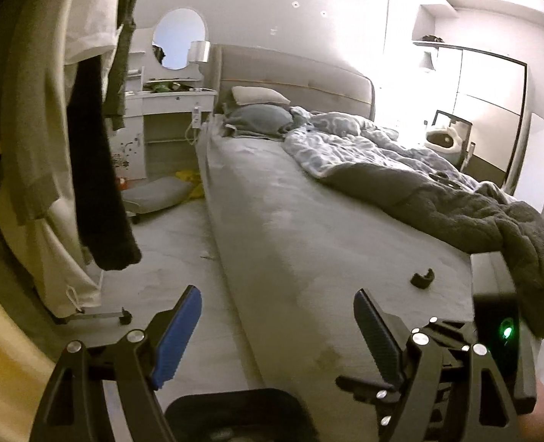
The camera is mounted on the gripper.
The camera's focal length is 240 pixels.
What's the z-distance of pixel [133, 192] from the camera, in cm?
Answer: 113.5 centimeters
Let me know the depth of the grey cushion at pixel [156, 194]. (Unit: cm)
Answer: 119.2 centimeters
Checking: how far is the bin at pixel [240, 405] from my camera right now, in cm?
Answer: 26.7 centimeters
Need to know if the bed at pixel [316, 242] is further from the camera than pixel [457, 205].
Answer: nope
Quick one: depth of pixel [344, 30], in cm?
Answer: 158.5 centimeters
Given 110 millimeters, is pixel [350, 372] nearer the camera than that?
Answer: nope
